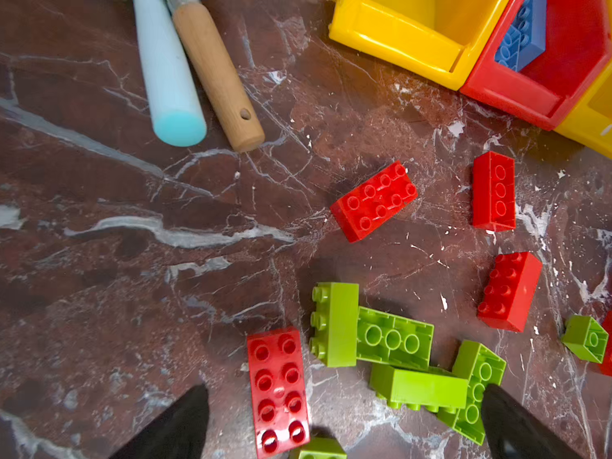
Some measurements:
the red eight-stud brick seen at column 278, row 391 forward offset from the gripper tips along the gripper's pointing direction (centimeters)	5.1
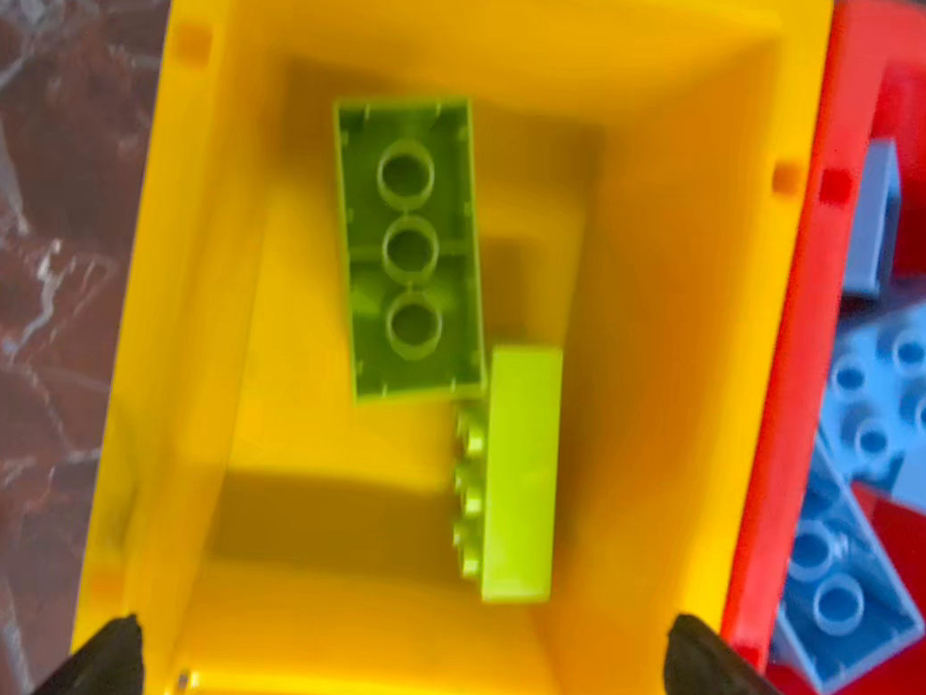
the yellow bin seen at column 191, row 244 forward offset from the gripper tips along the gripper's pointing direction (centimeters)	3.7
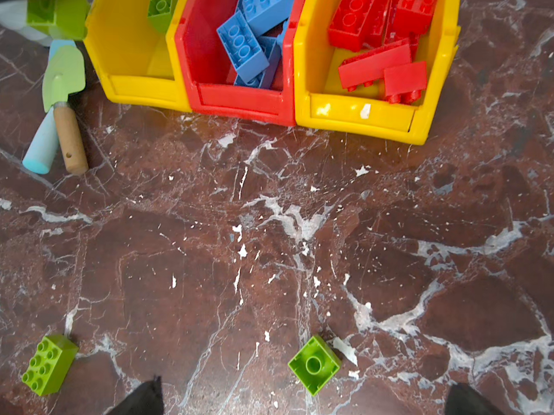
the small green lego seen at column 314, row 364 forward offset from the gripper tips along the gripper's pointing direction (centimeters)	10.9
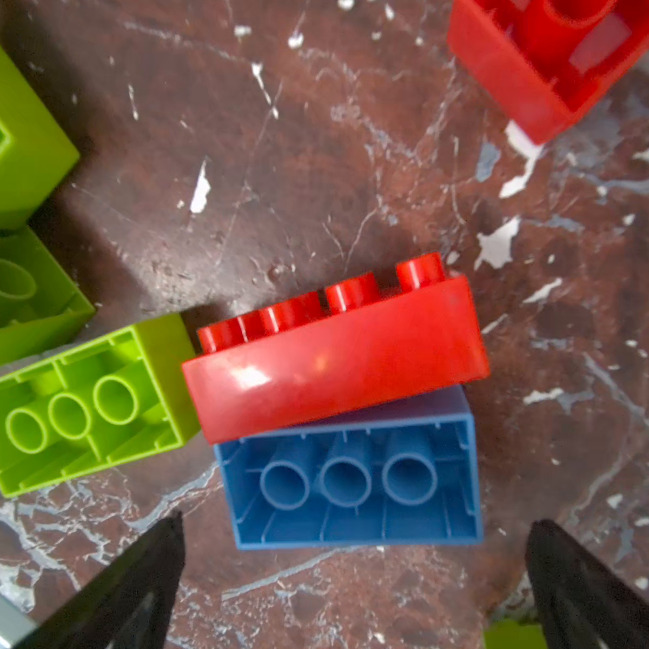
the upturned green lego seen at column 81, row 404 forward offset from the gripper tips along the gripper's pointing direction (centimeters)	1.9
